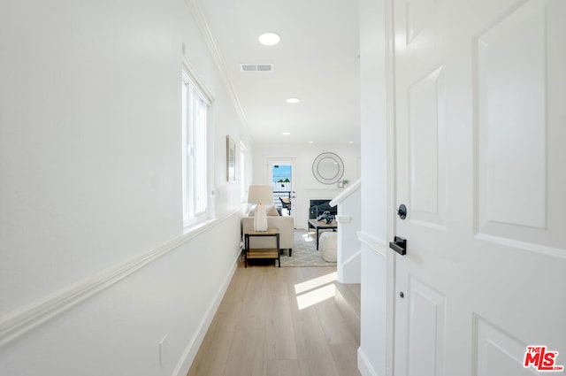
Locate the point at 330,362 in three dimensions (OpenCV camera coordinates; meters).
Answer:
(0.32, 1.20, 1.79)

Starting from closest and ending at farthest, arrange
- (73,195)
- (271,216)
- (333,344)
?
(73,195) → (333,344) → (271,216)

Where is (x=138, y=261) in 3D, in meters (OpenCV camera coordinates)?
(-0.61, 0.31, 1.11)

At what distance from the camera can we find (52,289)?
27.2 inches

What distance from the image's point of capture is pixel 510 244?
2.15 feet

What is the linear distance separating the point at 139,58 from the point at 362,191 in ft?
4.67

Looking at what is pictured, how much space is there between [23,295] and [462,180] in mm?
1220

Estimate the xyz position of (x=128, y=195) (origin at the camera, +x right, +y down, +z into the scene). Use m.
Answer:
(-0.63, 0.03, 1.06)

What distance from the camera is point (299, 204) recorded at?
25.9 ft

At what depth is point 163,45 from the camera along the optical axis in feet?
4.60

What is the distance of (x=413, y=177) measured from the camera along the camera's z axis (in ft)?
3.62

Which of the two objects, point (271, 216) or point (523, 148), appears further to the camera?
point (271, 216)

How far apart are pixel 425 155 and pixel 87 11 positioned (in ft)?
4.12

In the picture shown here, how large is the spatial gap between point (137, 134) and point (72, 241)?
54 cm

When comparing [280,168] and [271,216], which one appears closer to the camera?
[271,216]

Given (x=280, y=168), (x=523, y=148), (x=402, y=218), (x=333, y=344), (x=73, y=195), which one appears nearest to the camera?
(x=523, y=148)

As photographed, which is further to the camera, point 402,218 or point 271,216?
point 271,216

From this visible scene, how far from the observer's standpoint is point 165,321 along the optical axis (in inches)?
55.3

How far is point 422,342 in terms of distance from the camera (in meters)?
1.02

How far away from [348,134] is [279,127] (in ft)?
6.24

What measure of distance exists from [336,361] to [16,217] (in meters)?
1.92

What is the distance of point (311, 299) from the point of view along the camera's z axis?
2830mm

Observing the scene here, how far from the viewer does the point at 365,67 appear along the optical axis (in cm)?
161
